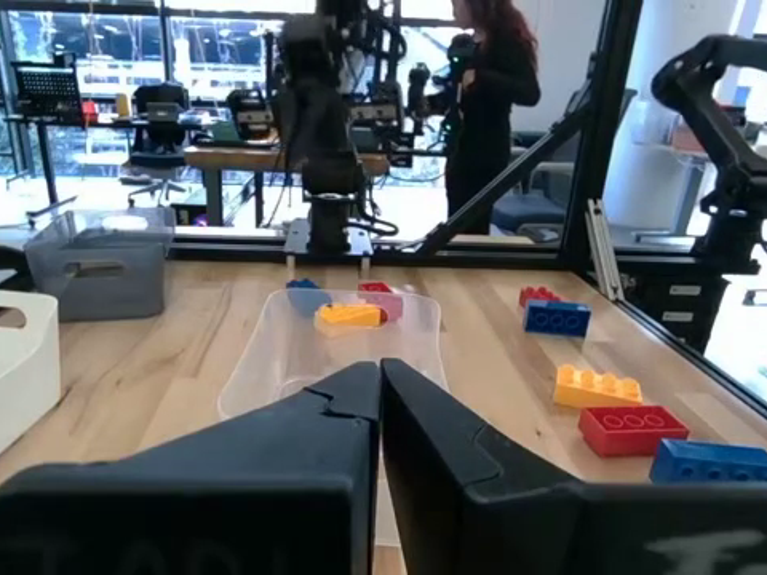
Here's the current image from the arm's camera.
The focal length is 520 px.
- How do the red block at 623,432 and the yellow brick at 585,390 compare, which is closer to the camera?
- The nearer one is the red block.
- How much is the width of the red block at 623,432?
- Looks like 3.6 cm.
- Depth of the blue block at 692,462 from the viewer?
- 33.4 cm or so.
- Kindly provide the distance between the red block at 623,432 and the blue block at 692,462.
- Estimated: 4.6 cm.
